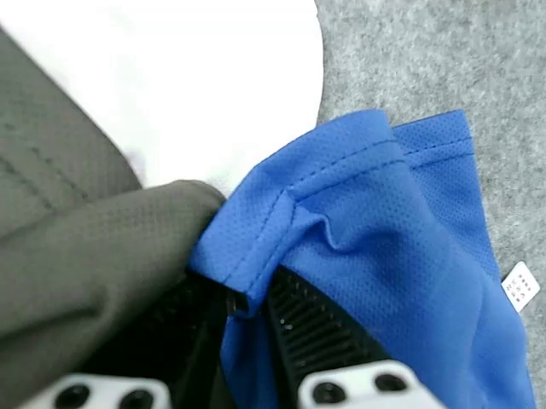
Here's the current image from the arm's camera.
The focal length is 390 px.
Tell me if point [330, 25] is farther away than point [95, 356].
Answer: yes
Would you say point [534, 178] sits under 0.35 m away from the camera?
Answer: yes
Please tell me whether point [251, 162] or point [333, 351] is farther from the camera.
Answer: point [251, 162]
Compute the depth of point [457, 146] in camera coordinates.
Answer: 0.137 m
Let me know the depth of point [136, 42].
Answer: 0.126 m
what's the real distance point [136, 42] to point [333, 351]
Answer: 0.109 m
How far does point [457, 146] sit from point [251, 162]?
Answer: 0.073 m
